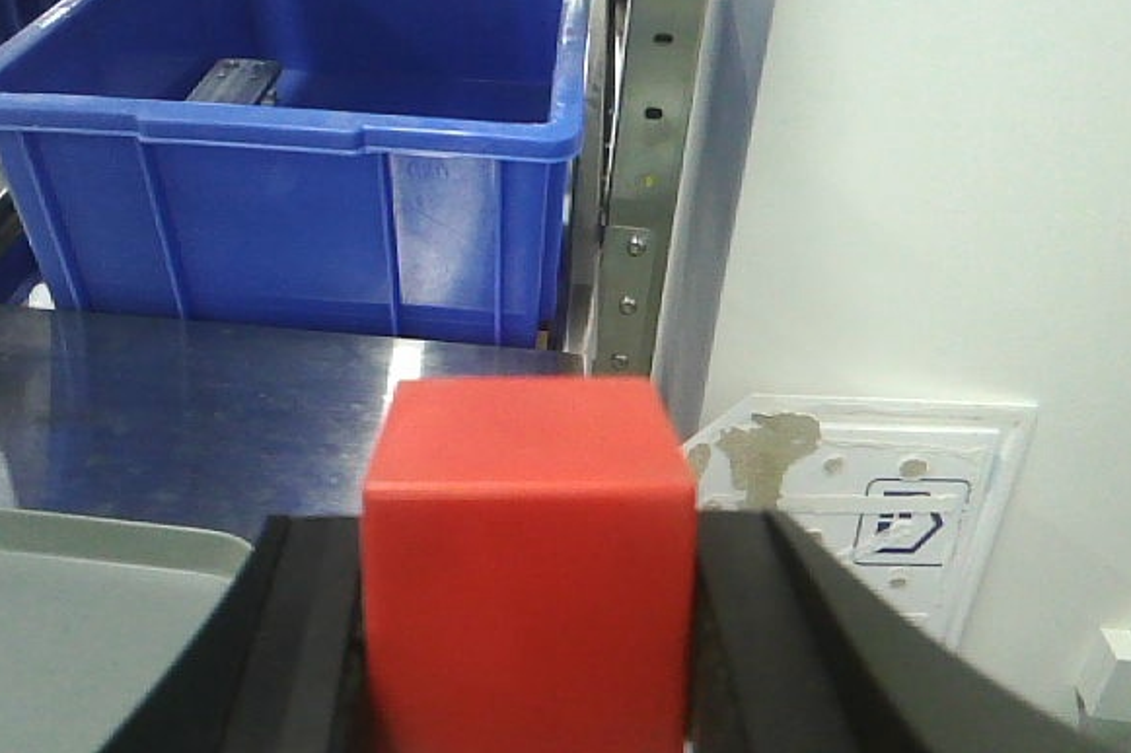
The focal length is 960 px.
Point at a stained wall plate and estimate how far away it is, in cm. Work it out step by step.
Position in the image: (876, 506)
Endpoints: (704, 426), (997, 527)
Apparent size = √((997 − 704)² + (527 − 426)²) = 310 px
Real size ≈ 29.4 cm
Depth = focal length × real size ÷ apparent size = 960 × 29.4 ÷ 310 = 91.0 cm
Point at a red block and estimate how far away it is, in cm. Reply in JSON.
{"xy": [530, 573], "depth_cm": 10.0}
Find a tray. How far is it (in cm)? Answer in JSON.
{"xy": [39, 565], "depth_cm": 40.5}
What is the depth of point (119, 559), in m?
0.41
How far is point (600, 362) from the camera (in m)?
0.74
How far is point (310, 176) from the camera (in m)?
0.54
